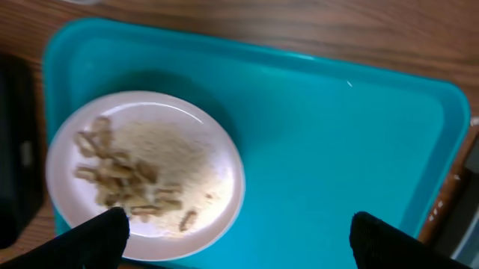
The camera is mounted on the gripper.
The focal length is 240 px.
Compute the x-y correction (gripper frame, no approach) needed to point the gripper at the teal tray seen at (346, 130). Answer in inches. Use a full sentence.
In gripper coordinates, pointing the fingers straight at the teal tray seen at (346, 130) calls for a shift of 4.5 in right and 1.5 in down.
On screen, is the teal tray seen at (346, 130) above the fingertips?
Yes.
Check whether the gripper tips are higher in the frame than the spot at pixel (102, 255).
Yes.
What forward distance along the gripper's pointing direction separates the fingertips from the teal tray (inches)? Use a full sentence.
The forward offset of the teal tray from the gripper's fingertips along the gripper's pointing direction is 6.5 in.
